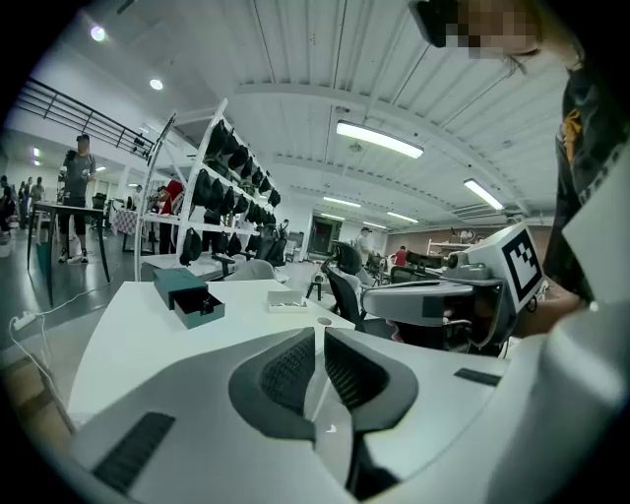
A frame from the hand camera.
pixel (220, 331) compared to pixel (409, 304), nearer: pixel (409, 304)
deeper of pixel (198, 335) and pixel (191, 283): pixel (191, 283)
distance from pixel (300, 118) to pixel (409, 304): 2.861 meters
measured depth of pixel (426, 268): 1.118 meters
range to pixel (223, 271): 1.304 meters
pixel (300, 118) distance from lens: 1.883 meters
